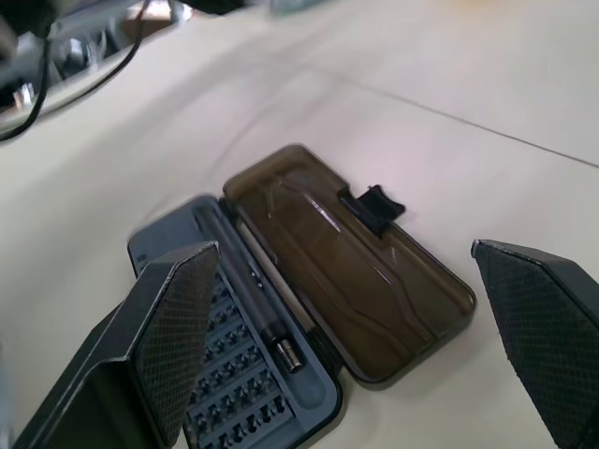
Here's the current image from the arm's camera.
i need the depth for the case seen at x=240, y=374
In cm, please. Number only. 20.3
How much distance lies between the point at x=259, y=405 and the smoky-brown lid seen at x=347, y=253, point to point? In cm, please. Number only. 10.3
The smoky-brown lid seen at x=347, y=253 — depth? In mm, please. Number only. 237
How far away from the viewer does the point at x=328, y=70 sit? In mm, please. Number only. 419
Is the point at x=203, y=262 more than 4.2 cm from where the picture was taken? Yes
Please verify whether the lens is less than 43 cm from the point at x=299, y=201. Yes
